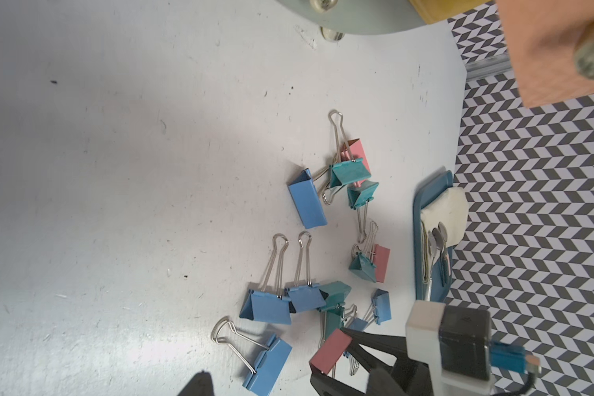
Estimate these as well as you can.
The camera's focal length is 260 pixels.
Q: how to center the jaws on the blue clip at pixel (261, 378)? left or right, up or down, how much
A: Left by 1.4 cm; down by 14.8 cm
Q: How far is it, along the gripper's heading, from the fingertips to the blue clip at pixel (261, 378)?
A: Approx. 10.2 cm
